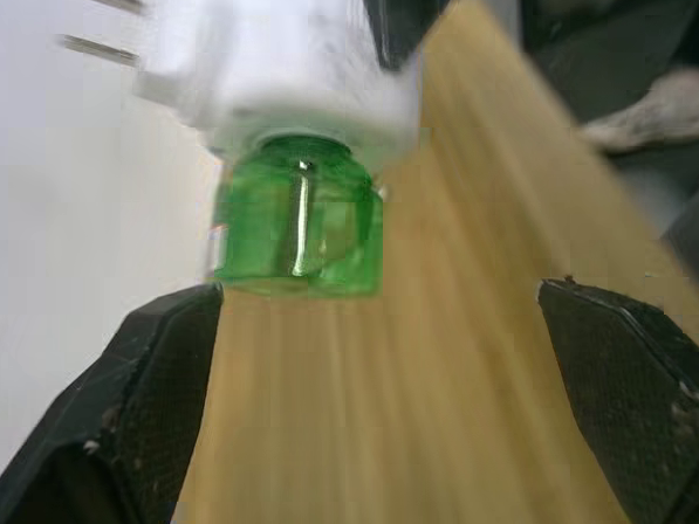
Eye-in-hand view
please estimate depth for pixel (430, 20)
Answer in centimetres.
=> 11.0
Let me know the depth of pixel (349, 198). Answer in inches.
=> 4.3
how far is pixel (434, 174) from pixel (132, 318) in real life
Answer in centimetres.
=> 29.2
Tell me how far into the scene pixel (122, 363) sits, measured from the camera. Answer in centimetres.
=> 6.6
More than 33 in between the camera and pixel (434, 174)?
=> no
